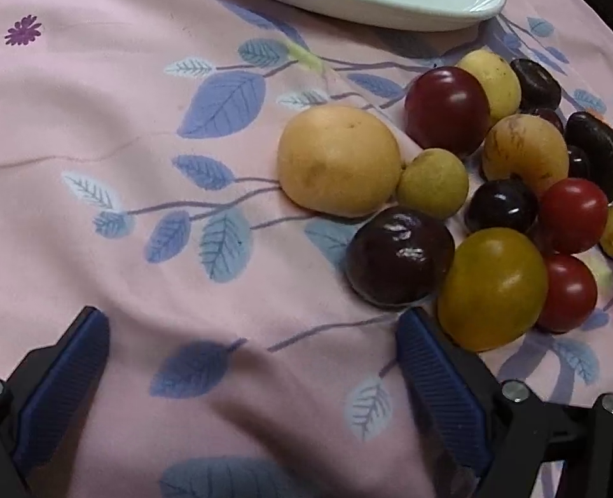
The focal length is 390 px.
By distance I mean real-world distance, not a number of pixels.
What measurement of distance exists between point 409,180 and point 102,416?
5.04 inches

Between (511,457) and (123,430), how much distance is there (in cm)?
9.3

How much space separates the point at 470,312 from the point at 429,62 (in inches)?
6.22

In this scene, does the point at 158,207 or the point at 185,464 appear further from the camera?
the point at 158,207

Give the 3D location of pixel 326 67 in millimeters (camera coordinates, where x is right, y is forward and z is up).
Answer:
(11, 166, 82)

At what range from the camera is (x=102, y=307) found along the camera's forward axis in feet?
0.360

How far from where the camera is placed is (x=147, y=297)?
0.114m

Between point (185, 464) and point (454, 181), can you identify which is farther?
point (454, 181)

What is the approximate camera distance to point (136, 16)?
0.175 m

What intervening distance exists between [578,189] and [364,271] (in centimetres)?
8.9

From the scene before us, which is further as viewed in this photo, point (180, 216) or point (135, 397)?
point (180, 216)

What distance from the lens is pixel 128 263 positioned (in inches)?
4.67

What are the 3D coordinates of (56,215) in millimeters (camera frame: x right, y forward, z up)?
(-90, 120, 10)

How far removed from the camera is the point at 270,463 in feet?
0.306

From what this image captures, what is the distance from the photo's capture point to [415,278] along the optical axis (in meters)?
0.117

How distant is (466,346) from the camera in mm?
119

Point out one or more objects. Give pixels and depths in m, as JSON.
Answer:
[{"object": "pink cloth", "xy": [9, 154], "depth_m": 0.125}]

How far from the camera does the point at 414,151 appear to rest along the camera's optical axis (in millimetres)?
157
